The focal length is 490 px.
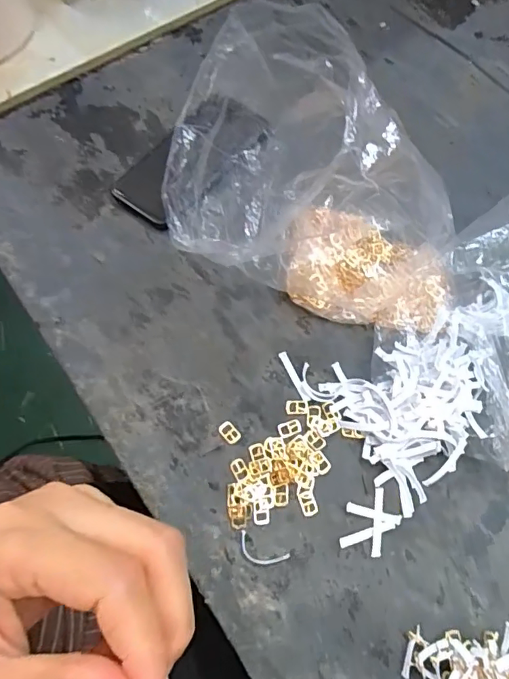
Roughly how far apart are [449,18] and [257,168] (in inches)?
16.32

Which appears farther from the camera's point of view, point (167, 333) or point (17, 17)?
point (17, 17)

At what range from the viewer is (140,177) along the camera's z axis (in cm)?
52.4

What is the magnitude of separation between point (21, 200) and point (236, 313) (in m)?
0.253

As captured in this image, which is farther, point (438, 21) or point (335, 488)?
point (438, 21)

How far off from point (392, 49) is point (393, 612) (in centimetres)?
57.4

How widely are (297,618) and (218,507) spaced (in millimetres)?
100

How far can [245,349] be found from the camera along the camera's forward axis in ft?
1.464

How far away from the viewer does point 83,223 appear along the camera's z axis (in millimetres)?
527

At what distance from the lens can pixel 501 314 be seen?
15.87 inches

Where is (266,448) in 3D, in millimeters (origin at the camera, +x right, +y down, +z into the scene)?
(18, 89, 408)

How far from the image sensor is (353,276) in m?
0.445

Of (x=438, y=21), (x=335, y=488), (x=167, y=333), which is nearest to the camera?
(x=335, y=488)

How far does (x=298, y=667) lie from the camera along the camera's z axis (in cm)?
34.5

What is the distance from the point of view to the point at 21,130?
58.9 centimetres

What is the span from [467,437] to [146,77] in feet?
1.724

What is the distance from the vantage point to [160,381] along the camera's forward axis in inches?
17.56

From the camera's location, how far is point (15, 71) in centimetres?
60.1

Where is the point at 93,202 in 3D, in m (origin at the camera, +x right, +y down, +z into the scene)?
(-0.149, -0.140, 0.534)

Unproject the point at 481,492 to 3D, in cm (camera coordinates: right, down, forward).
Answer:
(18.9, 12.4, 36.7)

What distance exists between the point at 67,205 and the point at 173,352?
0.201m

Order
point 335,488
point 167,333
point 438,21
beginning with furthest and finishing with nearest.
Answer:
point 438,21 > point 167,333 > point 335,488
